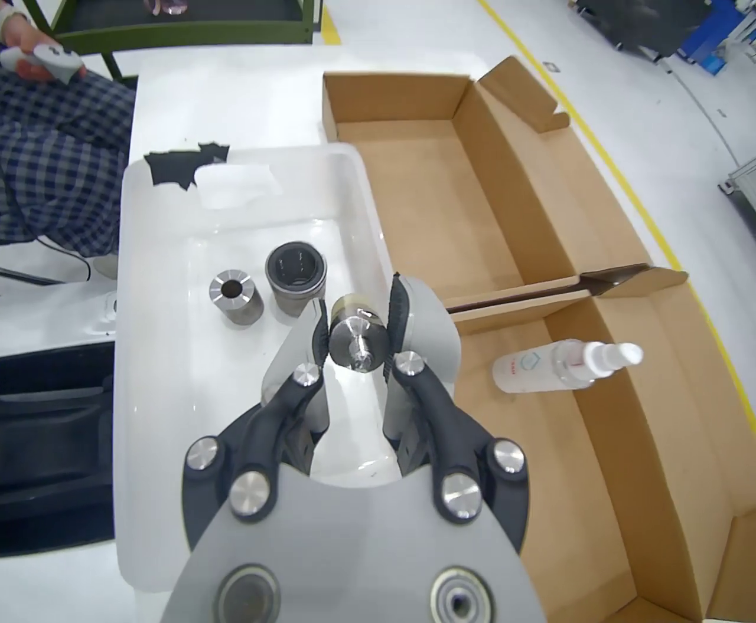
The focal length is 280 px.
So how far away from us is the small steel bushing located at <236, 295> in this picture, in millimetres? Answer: 257 millimetres or so.
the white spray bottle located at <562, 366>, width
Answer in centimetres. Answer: It's about 4.0 centimetres across.
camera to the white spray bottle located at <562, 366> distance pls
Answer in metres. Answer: Roughly 0.214 metres from the viewpoint.
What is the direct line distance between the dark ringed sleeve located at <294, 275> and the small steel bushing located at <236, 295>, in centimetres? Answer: Around 5.5 centimetres.
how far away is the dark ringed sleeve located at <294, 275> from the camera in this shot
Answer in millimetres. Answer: Roughly 269 millimetres.
